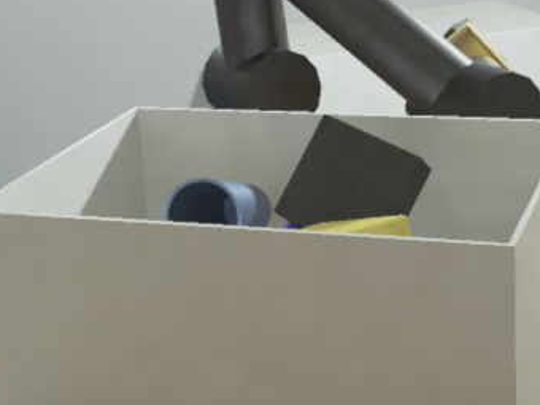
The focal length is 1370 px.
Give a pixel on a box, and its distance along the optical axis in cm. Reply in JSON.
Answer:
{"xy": [351, 178], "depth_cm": 106.7}

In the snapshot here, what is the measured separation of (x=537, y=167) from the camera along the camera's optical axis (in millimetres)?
1155

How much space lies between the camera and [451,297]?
2.936ft

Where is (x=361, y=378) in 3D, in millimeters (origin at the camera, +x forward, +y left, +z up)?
(936, -62, -119)

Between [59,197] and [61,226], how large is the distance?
0.155 m

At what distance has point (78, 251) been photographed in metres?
0.979

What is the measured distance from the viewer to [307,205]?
107.4 centimetres

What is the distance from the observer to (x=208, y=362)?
0.972 metres

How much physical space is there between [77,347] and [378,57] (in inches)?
20.68

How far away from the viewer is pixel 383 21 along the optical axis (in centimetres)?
138.7

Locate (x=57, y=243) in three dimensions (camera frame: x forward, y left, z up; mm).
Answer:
(983, 152, -30)

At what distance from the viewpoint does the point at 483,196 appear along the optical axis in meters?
1.179

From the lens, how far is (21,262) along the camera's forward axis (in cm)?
99.9
